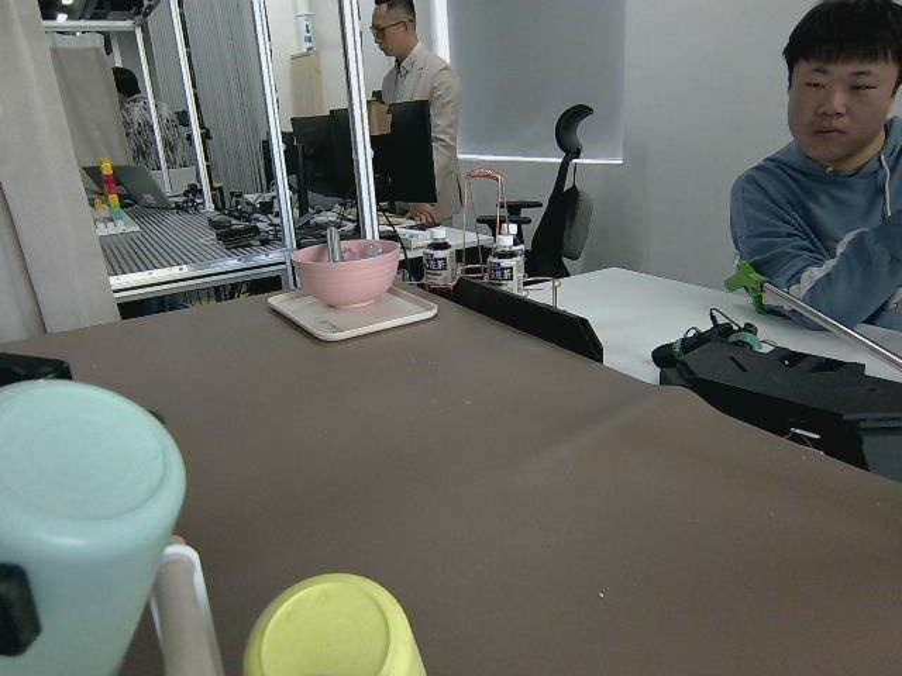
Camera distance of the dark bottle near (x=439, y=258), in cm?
approximately 125.4 centimetres
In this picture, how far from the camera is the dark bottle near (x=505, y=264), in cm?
approximately 114.1 centimetres
